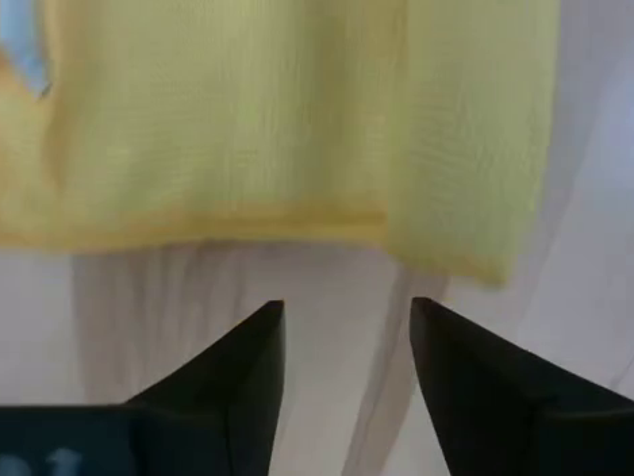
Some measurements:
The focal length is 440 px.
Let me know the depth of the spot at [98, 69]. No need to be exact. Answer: ~4 inches
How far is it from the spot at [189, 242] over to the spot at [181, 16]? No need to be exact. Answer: ~2 inches
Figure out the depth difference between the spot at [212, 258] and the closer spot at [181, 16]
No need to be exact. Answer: ~1 inch
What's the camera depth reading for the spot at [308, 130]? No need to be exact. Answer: ~4 inches
